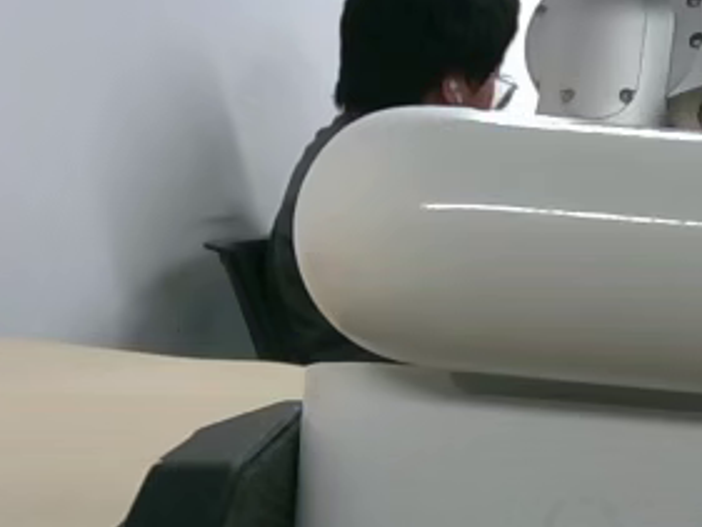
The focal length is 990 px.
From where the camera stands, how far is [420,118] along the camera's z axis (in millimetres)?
87

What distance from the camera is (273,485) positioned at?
85 mm

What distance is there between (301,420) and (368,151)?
2.7 cm

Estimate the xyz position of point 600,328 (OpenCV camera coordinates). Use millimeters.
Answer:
(20, 5, 77)

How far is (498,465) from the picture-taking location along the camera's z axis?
8.1 centimetres

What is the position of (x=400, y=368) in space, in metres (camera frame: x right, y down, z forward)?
(0.005, 0.010, 0.089)

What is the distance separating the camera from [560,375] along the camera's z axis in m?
0.080

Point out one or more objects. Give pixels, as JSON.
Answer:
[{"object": "person", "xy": [425, 21]}]

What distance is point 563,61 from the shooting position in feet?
0.981

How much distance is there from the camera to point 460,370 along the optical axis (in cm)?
8.5

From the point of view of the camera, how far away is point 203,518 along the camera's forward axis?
0.074m

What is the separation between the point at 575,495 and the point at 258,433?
0.095 ft

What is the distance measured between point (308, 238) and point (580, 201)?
23 mm

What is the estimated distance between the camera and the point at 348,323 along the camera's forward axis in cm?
8.5
